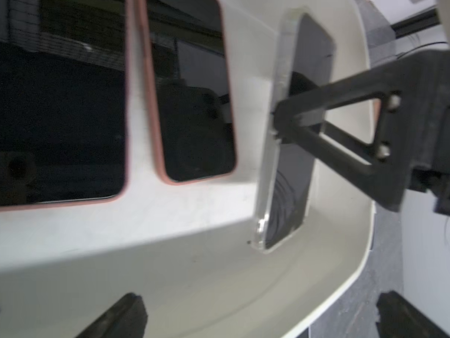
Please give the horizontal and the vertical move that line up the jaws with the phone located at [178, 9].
Left: 6.2 cm and up: 9.9 cm

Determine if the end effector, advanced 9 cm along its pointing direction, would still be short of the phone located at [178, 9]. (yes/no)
Yes

